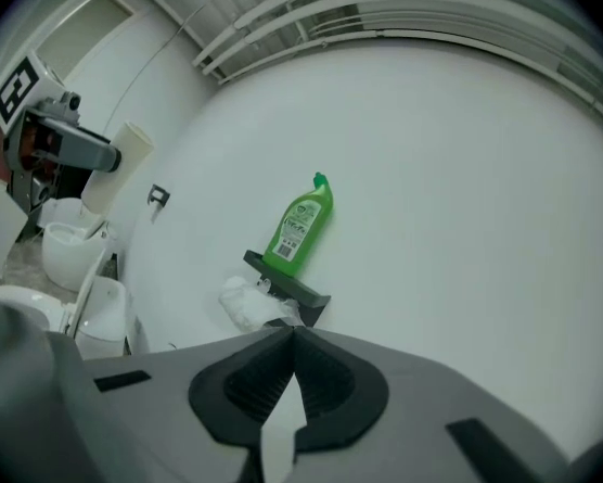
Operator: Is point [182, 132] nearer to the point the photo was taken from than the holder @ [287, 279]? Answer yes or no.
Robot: no
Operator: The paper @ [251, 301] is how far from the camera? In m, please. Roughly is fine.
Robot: 0.26m
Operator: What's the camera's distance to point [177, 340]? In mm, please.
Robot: 453mm
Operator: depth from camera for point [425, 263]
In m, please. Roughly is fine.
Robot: 0.25m
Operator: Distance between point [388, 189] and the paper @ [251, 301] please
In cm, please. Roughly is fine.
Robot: 35cm
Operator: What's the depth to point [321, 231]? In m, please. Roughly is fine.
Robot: 0.36m
